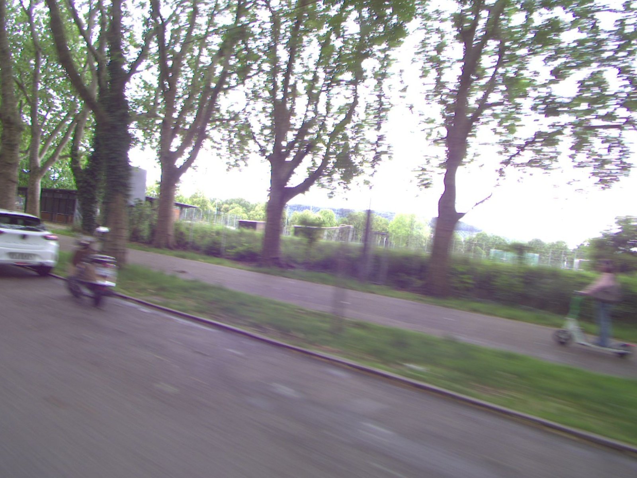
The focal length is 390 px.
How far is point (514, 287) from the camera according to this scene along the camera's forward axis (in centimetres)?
1292

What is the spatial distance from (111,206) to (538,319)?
12.2 m

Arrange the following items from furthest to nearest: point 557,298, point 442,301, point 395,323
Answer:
point 557,298
point 442,301
point 395,323

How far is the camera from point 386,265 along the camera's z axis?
15.3 m

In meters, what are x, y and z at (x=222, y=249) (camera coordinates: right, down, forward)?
(-4.89, 0.52, 20.08)

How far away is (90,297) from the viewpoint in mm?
6582

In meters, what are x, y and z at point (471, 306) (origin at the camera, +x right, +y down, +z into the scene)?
(4.59, 1.94, 11.72)

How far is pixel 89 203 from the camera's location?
80.2ft

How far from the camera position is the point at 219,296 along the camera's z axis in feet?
30.1

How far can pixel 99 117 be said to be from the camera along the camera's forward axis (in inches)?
405

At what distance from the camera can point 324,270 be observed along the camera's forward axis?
17073mm

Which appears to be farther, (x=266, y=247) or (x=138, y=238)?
(x=138, y=238)

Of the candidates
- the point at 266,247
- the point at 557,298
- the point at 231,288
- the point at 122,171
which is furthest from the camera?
the point at 266,247

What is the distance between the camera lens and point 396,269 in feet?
54.9

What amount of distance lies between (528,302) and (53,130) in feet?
137

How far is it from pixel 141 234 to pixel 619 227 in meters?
25.8

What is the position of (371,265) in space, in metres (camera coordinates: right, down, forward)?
(2.12, 1.04, 15.62)

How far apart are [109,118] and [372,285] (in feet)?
32.5

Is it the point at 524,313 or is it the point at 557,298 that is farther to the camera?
the point at 557,298

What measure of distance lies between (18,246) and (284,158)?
33.7ft

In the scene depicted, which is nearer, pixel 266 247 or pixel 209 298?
pixel 209 298

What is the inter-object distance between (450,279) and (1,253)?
1234 centimetres

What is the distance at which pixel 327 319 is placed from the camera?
27.2ft
